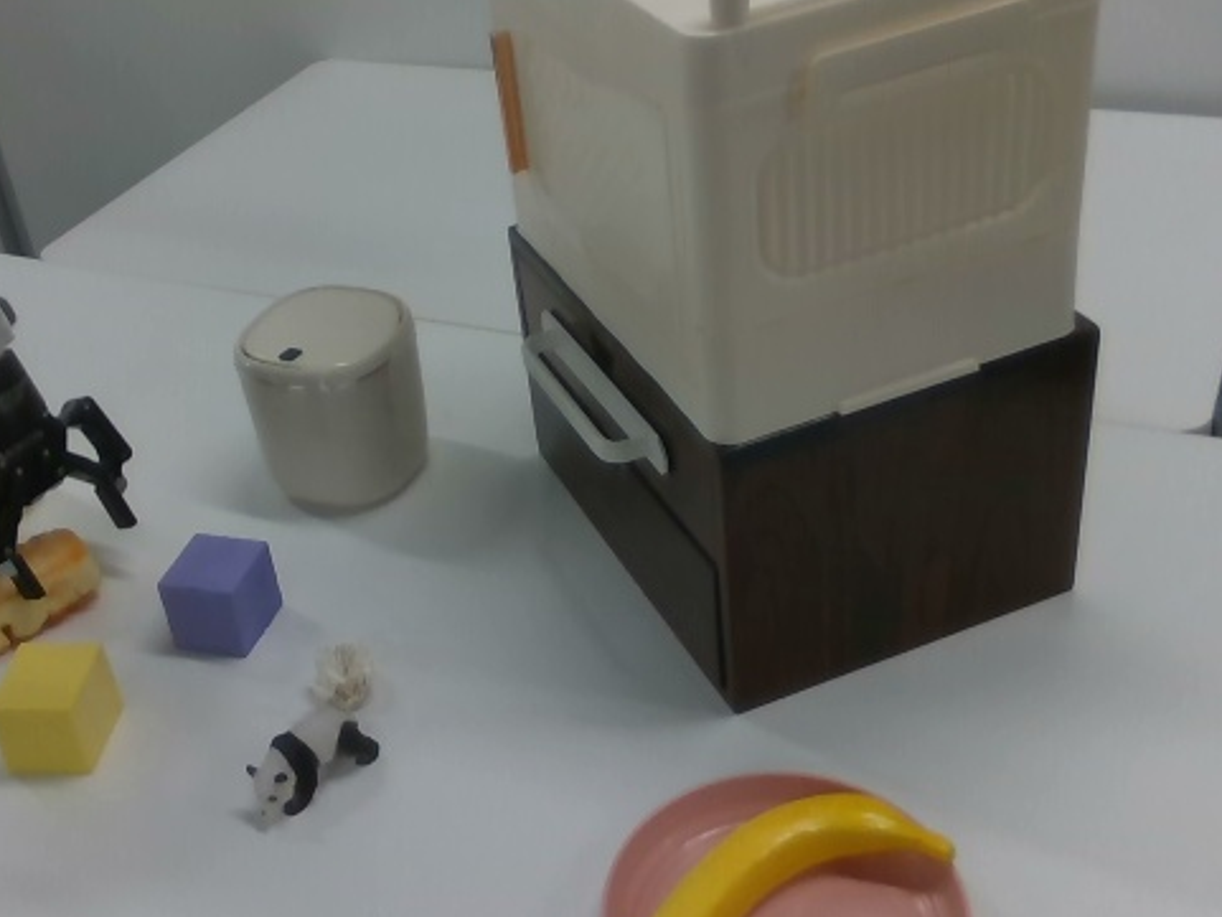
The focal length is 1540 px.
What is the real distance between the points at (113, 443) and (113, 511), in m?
0.054
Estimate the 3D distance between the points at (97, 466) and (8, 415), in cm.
9.3
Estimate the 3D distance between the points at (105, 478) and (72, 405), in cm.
6.1
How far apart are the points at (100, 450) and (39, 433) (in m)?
0.064
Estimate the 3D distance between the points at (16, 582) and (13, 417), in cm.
12.1
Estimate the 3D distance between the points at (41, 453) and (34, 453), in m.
0.008
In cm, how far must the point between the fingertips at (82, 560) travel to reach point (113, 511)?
4.6
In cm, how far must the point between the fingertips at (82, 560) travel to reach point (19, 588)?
5.9
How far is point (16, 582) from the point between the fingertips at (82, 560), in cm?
5.9
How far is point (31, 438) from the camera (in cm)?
112.6
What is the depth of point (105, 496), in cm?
117.6
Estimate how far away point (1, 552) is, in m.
1.099
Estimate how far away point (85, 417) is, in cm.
115.7
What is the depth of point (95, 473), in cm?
115.8
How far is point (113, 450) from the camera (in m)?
1.171
